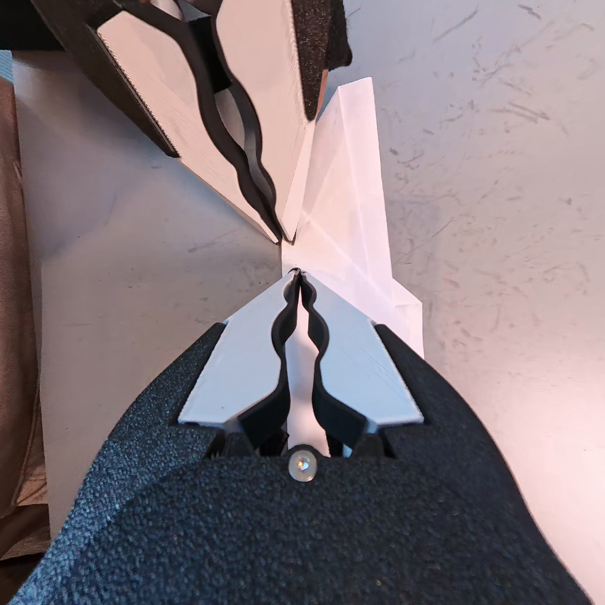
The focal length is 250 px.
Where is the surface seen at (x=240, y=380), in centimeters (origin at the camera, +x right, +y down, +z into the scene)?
(-1.8, 2.3, 7.5)

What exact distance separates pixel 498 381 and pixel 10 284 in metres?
0.31

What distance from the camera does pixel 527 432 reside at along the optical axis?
132 mm

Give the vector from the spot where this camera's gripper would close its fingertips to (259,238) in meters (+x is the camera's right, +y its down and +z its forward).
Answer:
(-0.027, -0.026, 0.008)

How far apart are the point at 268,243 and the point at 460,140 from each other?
12.5 centimetres

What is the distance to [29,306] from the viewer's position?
182 mm

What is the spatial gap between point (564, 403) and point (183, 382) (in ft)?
0.59

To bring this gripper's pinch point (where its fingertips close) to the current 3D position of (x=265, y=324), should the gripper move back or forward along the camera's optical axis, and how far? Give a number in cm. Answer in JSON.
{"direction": "back", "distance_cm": 5.7}

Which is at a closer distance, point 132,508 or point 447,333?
point 132,508

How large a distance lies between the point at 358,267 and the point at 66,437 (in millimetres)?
225

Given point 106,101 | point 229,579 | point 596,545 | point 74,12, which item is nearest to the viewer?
point 229,579

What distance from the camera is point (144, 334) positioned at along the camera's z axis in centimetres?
16.9

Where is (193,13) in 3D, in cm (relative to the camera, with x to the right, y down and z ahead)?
(-7.3, -19.3, 17.0)

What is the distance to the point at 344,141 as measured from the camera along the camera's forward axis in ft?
0.51

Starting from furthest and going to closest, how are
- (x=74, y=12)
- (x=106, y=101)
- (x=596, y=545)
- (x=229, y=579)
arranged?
(x=106, y=101)
(x=596, y=545)
(x=74, y=12)
(x=229, y=579)

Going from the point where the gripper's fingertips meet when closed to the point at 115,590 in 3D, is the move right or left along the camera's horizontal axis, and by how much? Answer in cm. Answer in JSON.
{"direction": "left", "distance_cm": 2.8}

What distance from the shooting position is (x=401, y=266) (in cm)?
14.6

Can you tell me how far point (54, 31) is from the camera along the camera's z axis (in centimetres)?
8.2

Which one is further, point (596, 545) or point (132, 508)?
point (596, 545)

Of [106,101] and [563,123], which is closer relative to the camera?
[563,123]

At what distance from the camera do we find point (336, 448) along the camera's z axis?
14.5 centimetres

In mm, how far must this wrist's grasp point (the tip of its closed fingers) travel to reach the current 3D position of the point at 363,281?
36

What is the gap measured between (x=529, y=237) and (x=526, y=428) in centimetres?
10.1

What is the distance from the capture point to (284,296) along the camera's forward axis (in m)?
0.11

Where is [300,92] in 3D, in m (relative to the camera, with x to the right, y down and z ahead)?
(-0.001, -0.075, 0.091)

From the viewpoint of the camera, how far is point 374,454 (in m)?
0.06

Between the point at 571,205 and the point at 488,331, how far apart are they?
0.258 ft
